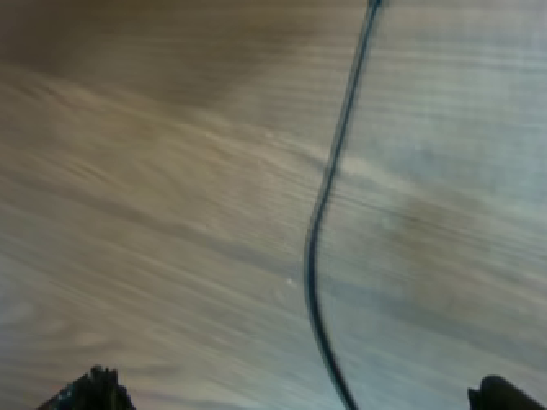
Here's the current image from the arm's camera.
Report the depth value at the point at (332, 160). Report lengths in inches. 12.2 inches
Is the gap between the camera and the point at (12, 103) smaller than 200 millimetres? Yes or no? no
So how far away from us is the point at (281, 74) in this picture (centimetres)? 31.8 centimetres
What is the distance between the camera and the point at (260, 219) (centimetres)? 32.6 centimetres
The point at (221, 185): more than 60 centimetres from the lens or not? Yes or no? no
